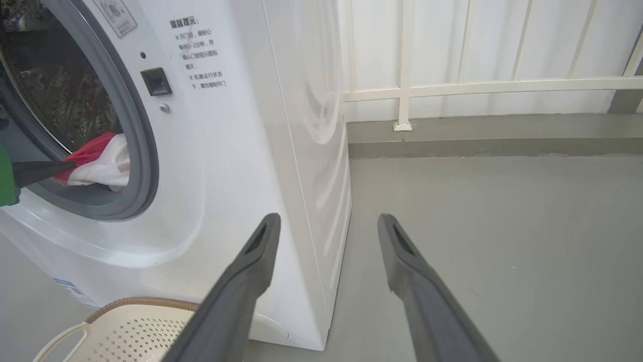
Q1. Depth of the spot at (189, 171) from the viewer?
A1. 26.8 cm

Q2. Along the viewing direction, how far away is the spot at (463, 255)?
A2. 60.1 cm

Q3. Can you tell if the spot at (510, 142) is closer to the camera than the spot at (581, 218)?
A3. no

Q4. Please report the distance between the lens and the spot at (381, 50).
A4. 100.2 cm

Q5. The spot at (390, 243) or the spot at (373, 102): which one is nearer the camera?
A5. the spot at (390, 243)

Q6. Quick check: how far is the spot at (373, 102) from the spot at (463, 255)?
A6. 80.7 cm

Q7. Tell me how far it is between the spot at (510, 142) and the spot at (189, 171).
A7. 110.3 cm

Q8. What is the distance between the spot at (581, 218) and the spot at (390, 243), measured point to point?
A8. 87.4 cm

